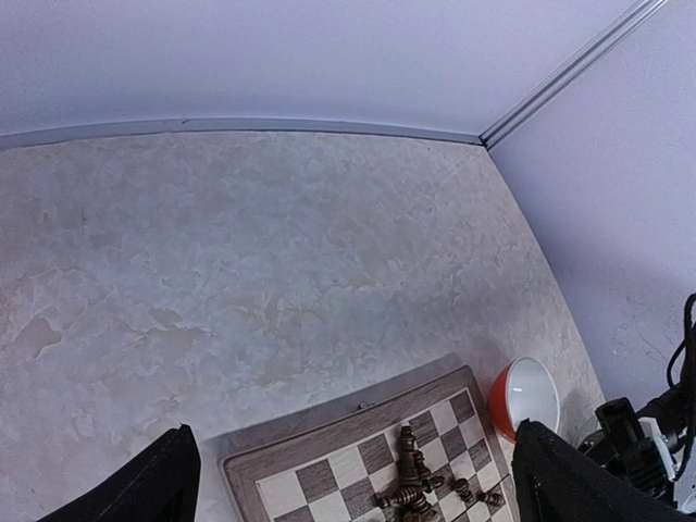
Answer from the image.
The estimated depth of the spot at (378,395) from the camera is 36.6 centimetres.
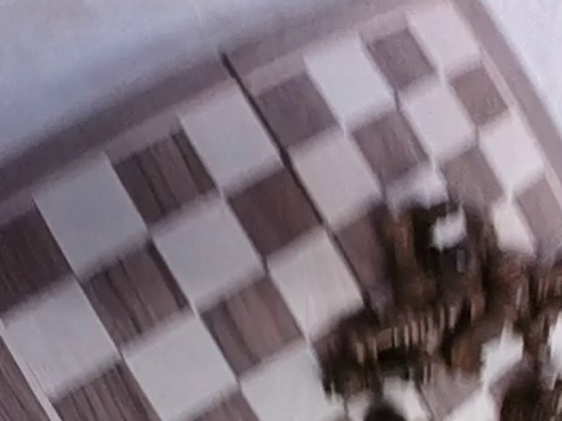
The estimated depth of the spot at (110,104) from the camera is 20.4 centimetres.
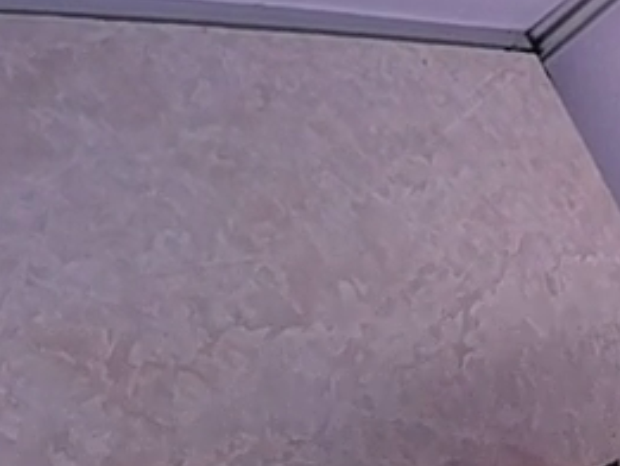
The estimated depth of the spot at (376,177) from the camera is 59.0 centimetres.
